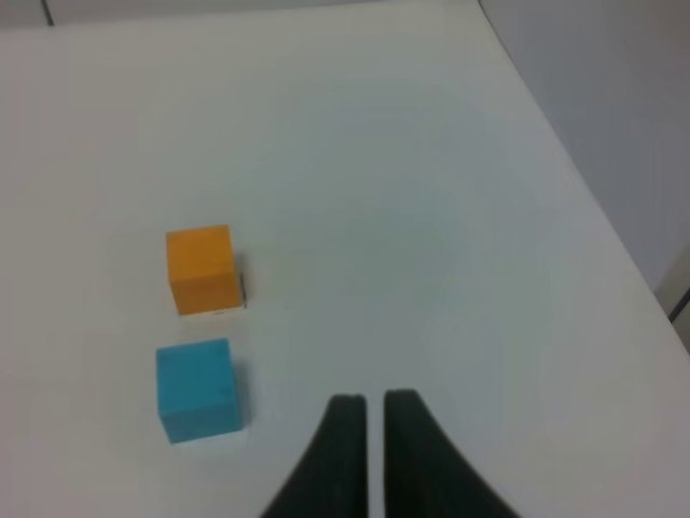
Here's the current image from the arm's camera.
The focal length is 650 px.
Up or down in the image: which way must the orange block @ (202,275) move to reach the blue cube @ (197,396)?
Options: down | up
=> down
is the orange block @ (202,275) more than 59 millimeters across
Options: Yes | No
=> No
Is the blue cube @ (197,396) narrower than a width of 60 millimeters?
Options: Yes | No
=> Yes
